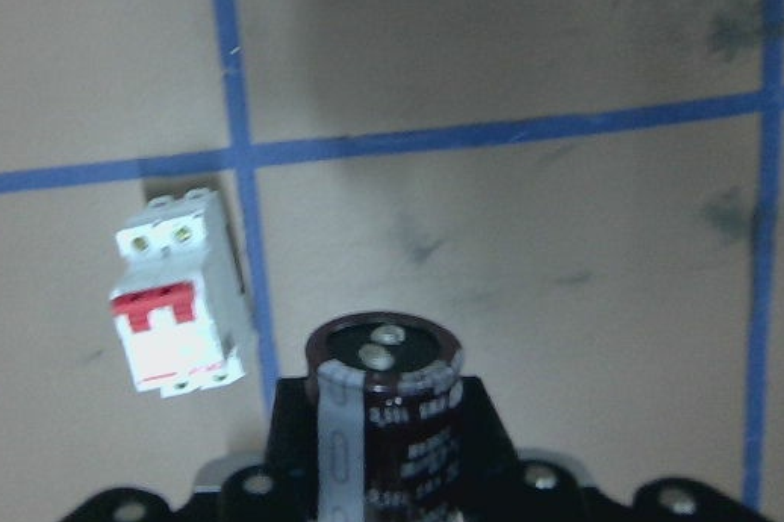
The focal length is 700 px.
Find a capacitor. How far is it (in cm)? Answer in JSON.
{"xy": [383, 386], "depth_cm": 12.3}
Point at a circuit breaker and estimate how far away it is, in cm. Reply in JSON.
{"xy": [177, 303], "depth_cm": 26.7}
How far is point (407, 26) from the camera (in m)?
0.305
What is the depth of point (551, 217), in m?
0.325
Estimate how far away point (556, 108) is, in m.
0.313
